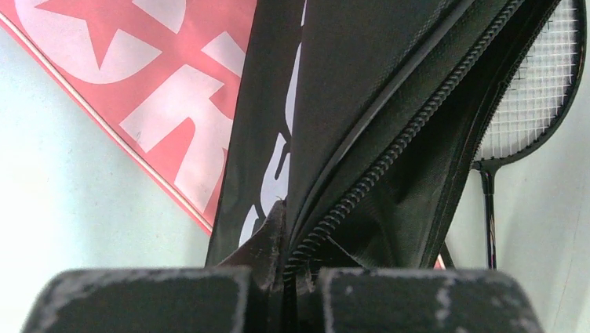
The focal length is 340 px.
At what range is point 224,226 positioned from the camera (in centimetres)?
24.6

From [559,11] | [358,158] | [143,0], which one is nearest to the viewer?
[358,158]

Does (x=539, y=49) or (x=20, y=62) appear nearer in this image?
(x=20, y=62)

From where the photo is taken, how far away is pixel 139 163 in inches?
9.57

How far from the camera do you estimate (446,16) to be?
0.083 m

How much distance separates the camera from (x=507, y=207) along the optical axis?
31.3cm

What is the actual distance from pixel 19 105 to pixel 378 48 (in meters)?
0.267

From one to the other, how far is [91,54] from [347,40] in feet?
0.628

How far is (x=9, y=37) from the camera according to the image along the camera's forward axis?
0.237 meters

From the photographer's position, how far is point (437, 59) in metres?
0.086

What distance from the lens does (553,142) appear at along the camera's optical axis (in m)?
0.314

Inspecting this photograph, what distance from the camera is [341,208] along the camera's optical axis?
89 millimetres

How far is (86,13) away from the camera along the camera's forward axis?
215mm

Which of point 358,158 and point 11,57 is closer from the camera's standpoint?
point 358,158

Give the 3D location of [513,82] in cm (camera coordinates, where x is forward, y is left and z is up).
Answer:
(30.1, -19.8, 7.6)

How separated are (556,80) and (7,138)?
0.458m

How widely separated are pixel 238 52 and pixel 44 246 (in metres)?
0.205

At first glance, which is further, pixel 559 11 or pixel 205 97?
pixel 559 11

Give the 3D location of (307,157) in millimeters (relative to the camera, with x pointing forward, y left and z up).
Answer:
(100, -4, 3)

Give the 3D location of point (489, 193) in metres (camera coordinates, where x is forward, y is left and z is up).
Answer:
(0.308, -0.180, -0.025)

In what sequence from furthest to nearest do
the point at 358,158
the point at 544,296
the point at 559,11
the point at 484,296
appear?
the point at 544,296 > the point at 559,11 > the point at 358,158 > the point at 484,296

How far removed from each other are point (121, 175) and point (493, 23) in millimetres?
255
